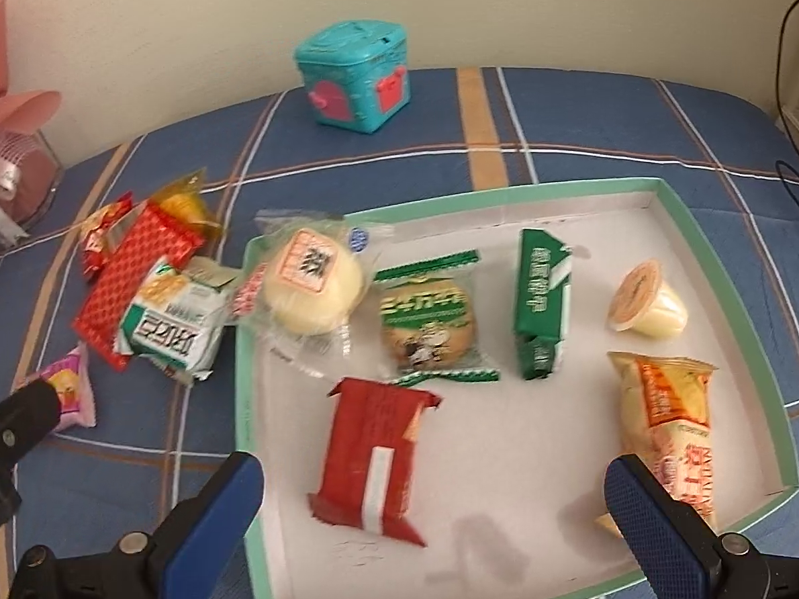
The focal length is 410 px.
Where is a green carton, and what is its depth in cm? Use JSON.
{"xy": [540, 303], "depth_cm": 18.9}
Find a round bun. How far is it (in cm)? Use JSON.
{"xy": [311, 283], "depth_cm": 20.1}
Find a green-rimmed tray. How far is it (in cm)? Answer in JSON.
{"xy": [779, 420], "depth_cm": 17.0}
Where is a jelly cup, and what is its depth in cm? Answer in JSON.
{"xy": [648, 301], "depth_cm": 19.4}
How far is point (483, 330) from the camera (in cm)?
23.3
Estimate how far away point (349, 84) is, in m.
0.279
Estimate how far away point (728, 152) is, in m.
0.307
